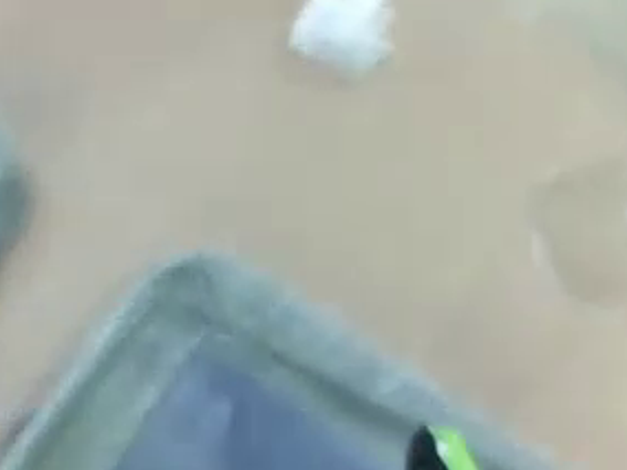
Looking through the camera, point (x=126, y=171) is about 17.0 inches away.
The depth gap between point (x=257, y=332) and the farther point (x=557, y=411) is 3.0 inches.
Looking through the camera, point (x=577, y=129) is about 20.3 inches away.
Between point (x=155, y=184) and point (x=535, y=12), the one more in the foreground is point (x=155, y=184).
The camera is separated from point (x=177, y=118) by 17.6 inches.
